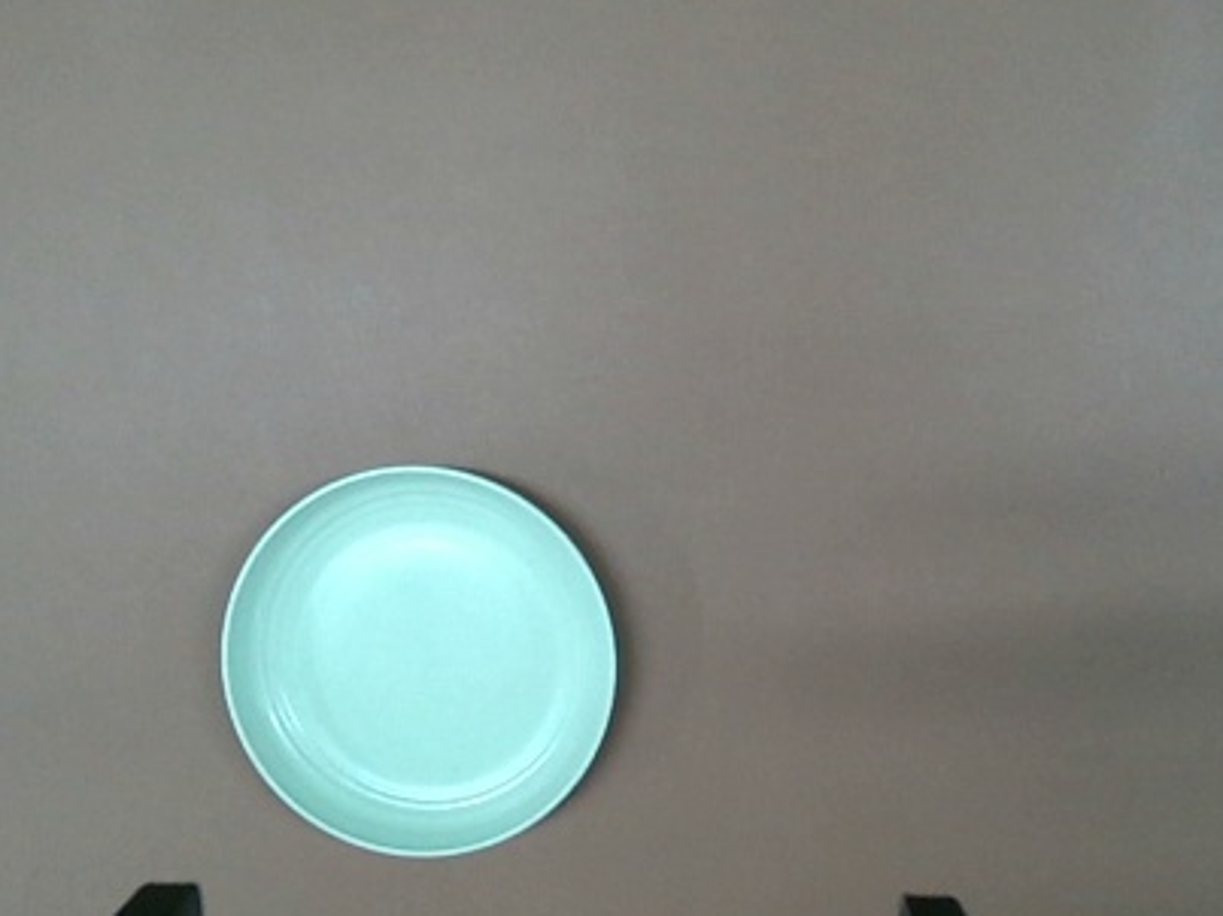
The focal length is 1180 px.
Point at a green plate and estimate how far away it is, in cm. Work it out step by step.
Pixel: (420, 653)
Opposite edges: (223, 661), (614, 661)
Span in the image = 614 − 223 = 391 px
Actual span ≈ 19.8 cm
Depth = focal length × actual span / span in the image = 1180 × 19.8 / 391 = 59.8 cm
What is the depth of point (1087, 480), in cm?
58.8
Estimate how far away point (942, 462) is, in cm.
59.1
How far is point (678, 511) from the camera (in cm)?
59.8
